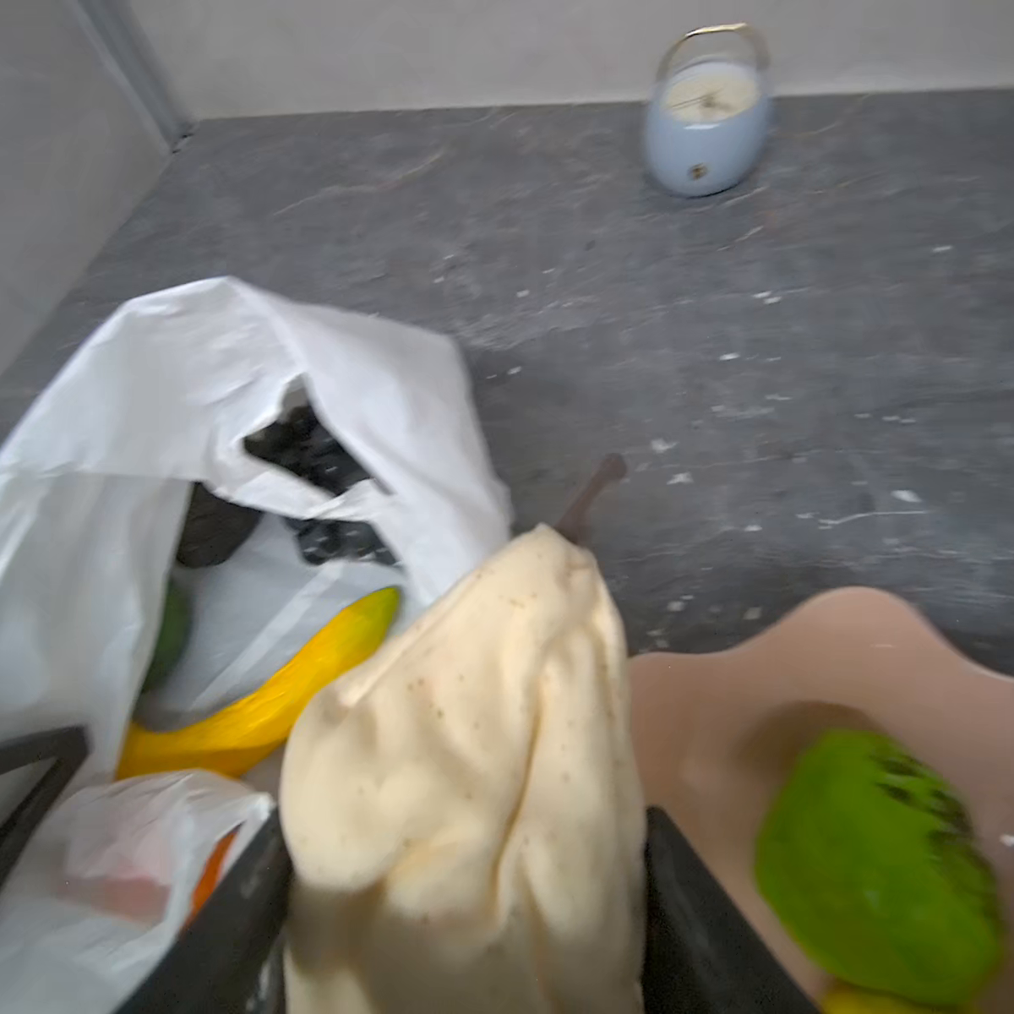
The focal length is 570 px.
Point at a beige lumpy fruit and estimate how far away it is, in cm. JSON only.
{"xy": [462, 702], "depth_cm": 8.1}
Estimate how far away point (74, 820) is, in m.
0.258
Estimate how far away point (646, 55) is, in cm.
50.0
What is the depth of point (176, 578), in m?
0.379
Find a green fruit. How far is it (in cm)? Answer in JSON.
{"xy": [876, 860], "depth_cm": 17.1}
